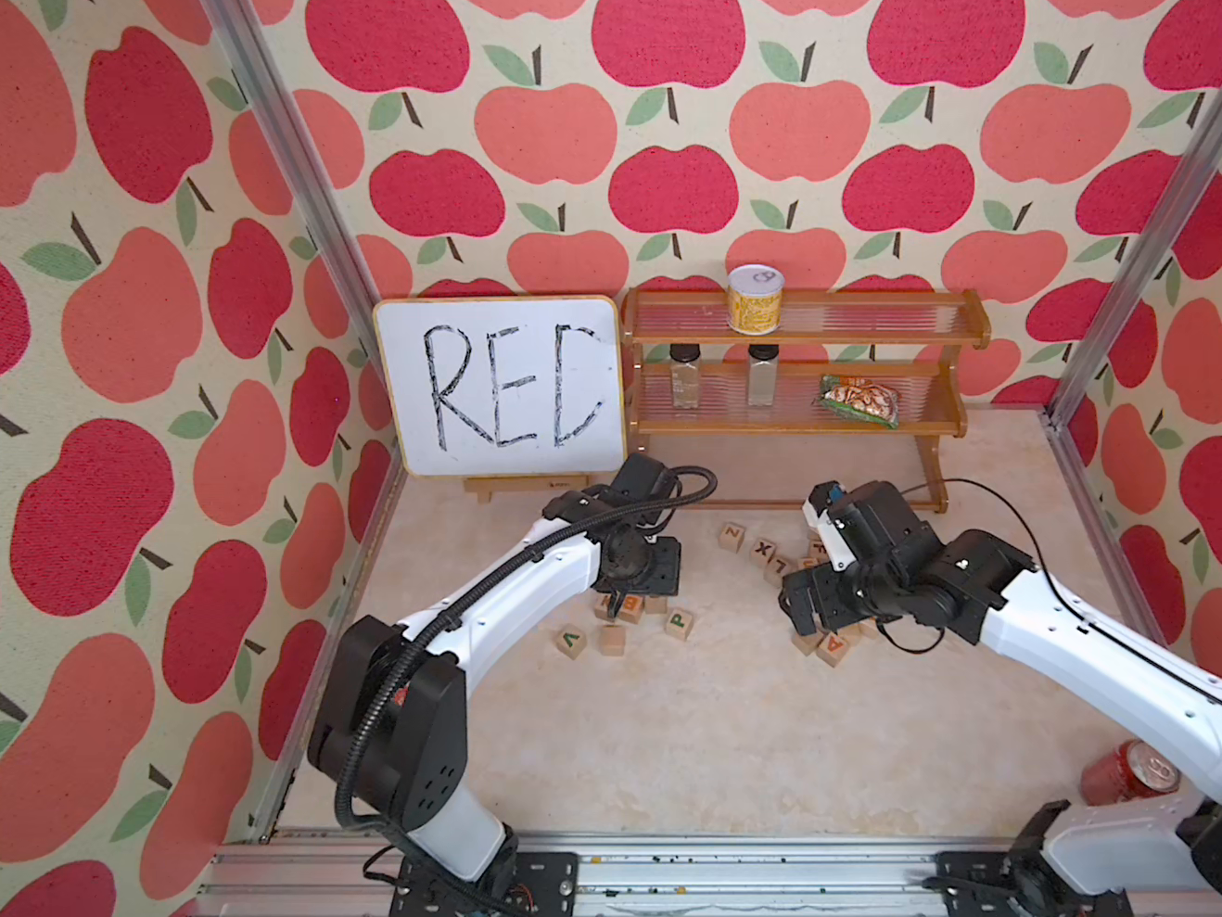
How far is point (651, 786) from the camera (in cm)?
82.7
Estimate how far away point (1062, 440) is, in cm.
124.7
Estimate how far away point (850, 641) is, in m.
0.928
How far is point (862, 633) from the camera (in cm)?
93.3
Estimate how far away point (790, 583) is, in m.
0.707
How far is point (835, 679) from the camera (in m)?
0.911
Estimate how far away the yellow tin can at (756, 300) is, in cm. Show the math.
Actual size ≈ 9.9 cm
Opposite edges: (756, 262), (756, 337)
Apparent size = 337 − 262 = 75 px
Focal length ≈ 680 px
Distance = focal length × actual size ÷ apparent size = 680 × 9.9 ÷ 75 = 89.8 cm
